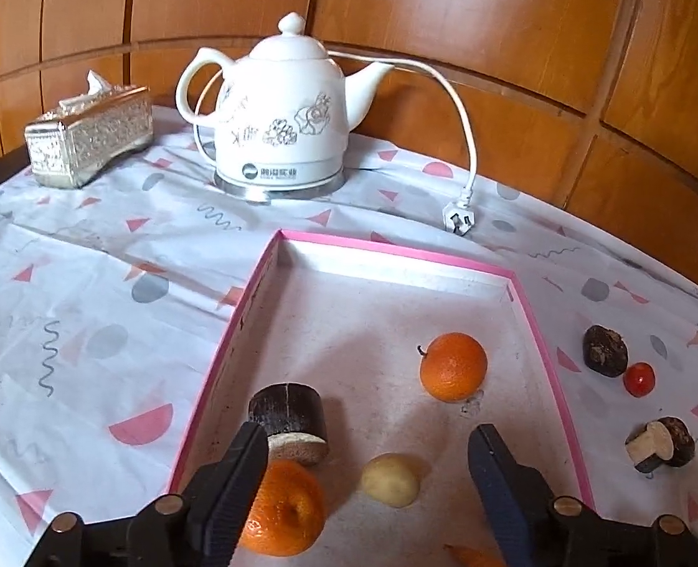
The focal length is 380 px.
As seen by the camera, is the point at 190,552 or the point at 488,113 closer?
the point at 190,552

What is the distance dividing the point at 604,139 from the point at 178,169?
0.530m

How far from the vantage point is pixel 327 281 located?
279 millimetres

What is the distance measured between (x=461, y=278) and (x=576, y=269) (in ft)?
0.572

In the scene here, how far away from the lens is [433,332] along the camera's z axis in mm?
251

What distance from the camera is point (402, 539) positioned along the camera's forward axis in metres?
0.140

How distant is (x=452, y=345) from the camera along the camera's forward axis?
19.2cm

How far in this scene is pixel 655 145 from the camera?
0.346 metres

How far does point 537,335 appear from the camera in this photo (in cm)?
22.6

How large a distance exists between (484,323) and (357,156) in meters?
0.290

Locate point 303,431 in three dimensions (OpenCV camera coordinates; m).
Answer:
(-0.019, 0.059, 0.145)

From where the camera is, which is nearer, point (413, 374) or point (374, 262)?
point (413, 374)

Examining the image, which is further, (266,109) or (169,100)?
(169,100)

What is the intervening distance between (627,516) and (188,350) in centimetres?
29.1

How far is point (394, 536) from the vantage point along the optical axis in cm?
14.1

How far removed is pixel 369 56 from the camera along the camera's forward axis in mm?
434

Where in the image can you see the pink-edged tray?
(484, 318)

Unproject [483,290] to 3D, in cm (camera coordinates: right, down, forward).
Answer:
(10.4, 0.4, 28.3)

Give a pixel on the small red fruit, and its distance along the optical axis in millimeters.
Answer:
[639,379], 233 millimeters
